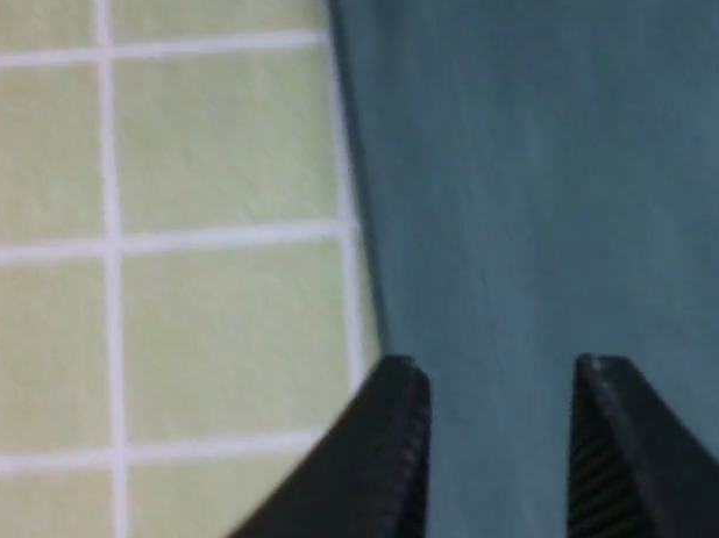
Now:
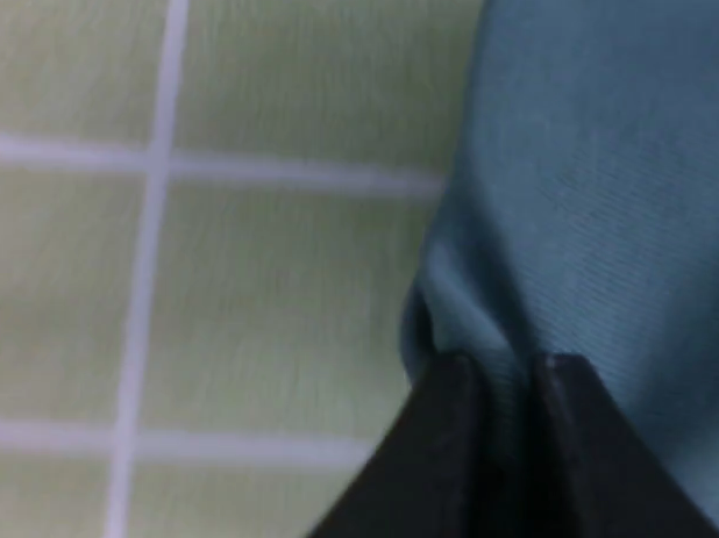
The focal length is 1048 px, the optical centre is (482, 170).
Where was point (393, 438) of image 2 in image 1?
on the gripper
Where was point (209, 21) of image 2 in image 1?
out of view
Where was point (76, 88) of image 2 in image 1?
out of view
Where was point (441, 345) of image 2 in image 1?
on the gripper
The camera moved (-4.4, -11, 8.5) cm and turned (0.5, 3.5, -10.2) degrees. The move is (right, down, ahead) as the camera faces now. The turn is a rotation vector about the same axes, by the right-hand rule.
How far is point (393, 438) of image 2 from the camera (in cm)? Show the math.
Match in image 1: it moves with the camera, so can't triangulate
Depth ≈ 9.5 cm
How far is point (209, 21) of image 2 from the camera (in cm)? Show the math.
Match in image 1: out of view, so can't triangulate
Depth ≈ 14.6 cm
